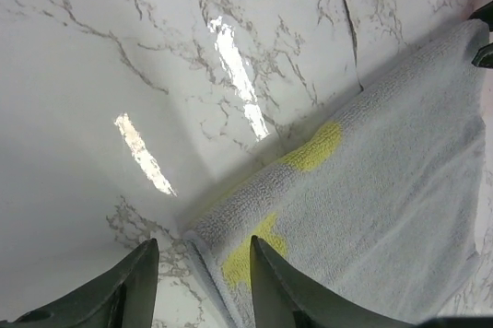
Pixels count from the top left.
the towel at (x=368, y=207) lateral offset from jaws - right 10.2 centimeters
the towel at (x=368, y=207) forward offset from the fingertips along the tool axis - 5.7 centimeters
